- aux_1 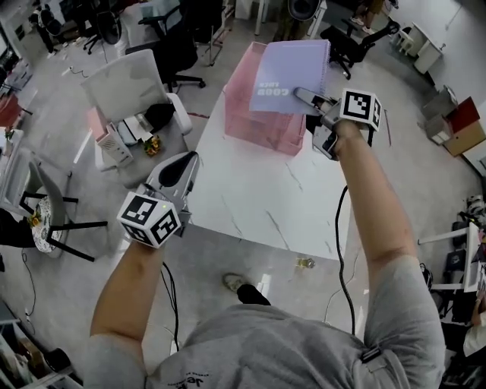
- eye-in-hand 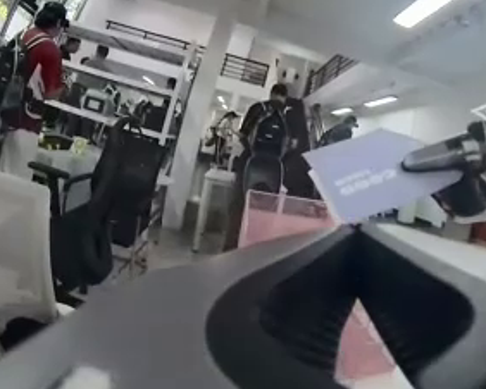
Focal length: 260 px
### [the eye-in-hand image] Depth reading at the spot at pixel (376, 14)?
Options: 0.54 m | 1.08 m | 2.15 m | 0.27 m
2.15 m

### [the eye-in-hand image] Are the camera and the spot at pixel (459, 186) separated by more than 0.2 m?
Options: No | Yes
Yes

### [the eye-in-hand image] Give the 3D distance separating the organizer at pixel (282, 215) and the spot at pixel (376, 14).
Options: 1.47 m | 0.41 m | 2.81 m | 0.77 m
2.81 m

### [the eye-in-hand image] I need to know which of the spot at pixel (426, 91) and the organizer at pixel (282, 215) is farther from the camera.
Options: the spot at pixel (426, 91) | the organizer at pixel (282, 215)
the spot at pixel (426, 91)

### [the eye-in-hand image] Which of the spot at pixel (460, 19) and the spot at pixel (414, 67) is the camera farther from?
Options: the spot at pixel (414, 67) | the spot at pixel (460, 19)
the spot at pixel (414, 67)

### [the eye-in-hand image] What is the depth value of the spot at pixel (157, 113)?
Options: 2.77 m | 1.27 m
2.77 m

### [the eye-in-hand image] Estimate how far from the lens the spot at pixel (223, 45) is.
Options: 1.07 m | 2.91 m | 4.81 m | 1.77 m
2.91 m

